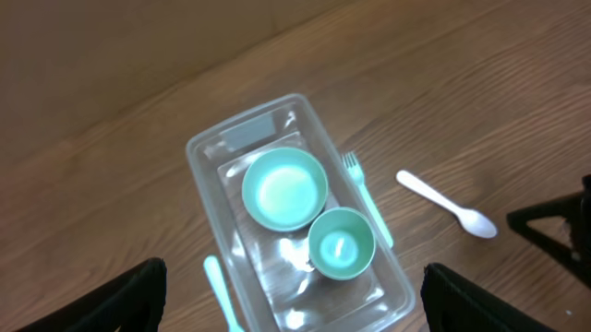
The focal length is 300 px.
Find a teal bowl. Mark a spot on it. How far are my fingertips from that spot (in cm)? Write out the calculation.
Where the fingertips would meet: at (293, 273), depth ≈ 9.5 cm
Teal bowl: at (283, 188), depth ≈ 46.7 cm
Forward = object depth - fingertip depth = 46.7 - 9.5 = 37.2 cm
Right of the fingertips ≈ -1.9 cm
Down from the fingertips ≈ 0.0 cm
Distance = √(forward² + right² + down²) = √(37.2² + (-1.9)² + 0.0²) = 37.2 cm
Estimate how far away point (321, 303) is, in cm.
42.6
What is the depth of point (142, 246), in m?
0.471
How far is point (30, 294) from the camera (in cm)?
45.7
